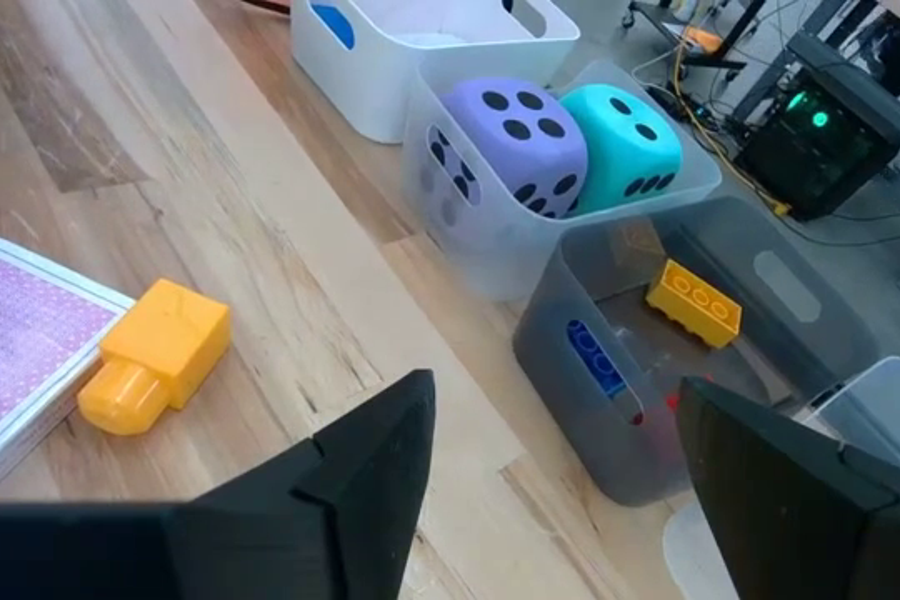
(1) Which is closer to the gripper's fingertips, the purple die at (512, 117) or the cyan die at (630, 139)?
Options: the cyan die | the purple die
Solution: the purple die
